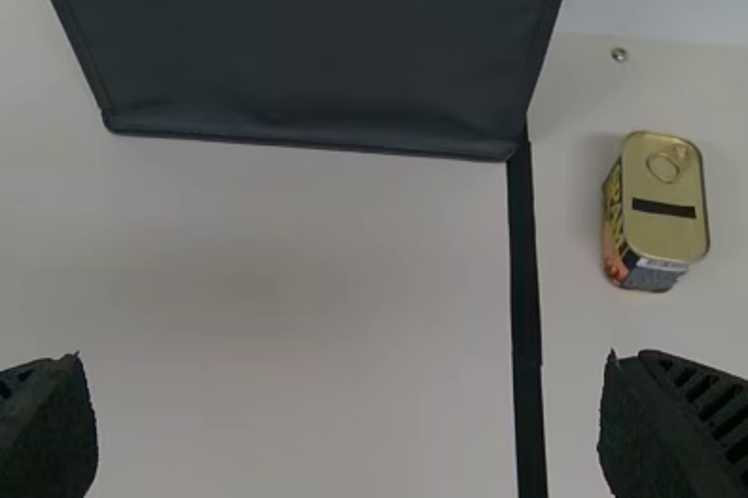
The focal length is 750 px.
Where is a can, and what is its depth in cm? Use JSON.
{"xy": [654, 199], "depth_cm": 48.1}
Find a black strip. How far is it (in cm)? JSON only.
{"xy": [523, 256], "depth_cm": 50.9}
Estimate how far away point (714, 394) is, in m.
0.10
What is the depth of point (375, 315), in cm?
48.2
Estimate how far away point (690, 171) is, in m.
0.49
